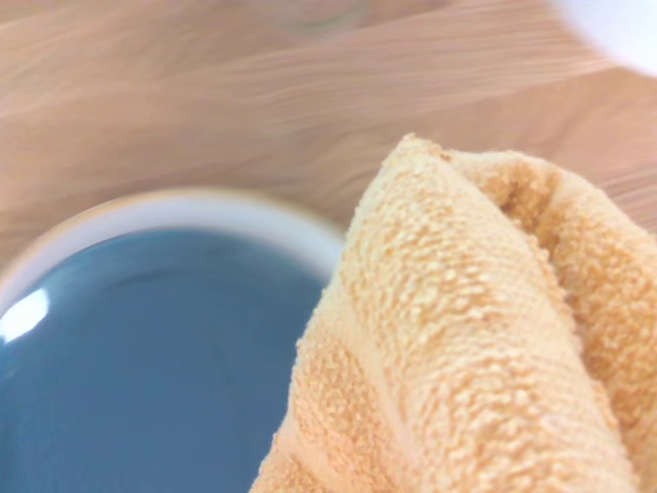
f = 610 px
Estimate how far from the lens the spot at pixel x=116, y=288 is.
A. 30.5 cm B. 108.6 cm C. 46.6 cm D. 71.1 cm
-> A
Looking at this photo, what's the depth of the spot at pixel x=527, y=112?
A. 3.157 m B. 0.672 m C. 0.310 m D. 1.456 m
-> C
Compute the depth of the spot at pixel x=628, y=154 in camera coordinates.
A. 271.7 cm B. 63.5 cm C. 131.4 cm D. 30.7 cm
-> D
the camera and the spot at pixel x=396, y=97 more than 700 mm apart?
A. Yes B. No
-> B
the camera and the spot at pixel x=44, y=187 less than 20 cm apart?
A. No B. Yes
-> A
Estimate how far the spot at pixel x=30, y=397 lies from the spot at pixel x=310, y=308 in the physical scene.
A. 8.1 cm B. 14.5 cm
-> B
